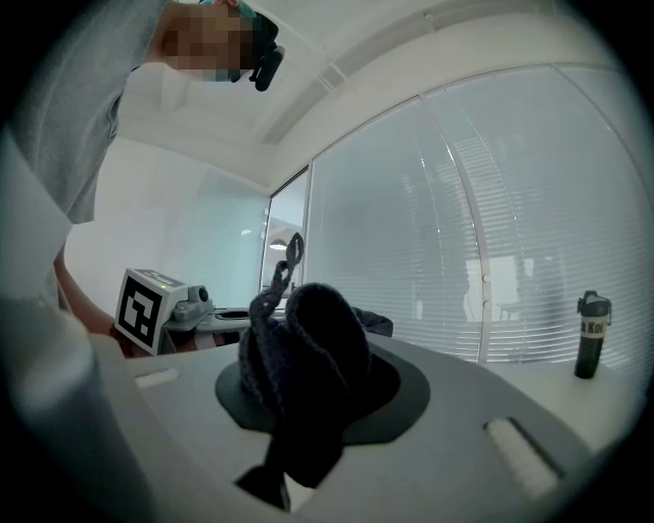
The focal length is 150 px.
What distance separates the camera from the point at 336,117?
118.6 cm

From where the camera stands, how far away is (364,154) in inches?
36.34

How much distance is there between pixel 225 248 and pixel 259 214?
64.6cm

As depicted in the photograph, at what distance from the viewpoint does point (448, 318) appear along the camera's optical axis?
493mm

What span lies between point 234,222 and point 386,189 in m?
1.692

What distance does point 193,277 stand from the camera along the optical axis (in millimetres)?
1264

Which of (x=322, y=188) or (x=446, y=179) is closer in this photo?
(x=446, y=179)

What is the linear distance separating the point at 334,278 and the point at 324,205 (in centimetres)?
56.1

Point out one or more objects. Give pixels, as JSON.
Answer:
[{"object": "cloth", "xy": [304, 373]}]

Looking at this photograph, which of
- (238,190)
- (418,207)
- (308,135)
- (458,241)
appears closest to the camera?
(458,241)

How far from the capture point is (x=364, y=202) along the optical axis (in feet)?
2.887

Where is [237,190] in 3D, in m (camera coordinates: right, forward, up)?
(-1.141, 1.705, 0.845)

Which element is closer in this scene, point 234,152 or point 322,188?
point 322,188

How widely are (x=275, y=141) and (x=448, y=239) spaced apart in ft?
8.826

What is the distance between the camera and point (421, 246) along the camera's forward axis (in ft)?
2.031

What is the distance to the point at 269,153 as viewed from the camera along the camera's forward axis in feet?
6.834

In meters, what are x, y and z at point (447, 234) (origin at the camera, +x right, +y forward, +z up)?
(0.496, 0.545, 0.094)

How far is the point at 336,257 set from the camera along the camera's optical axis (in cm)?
97.5
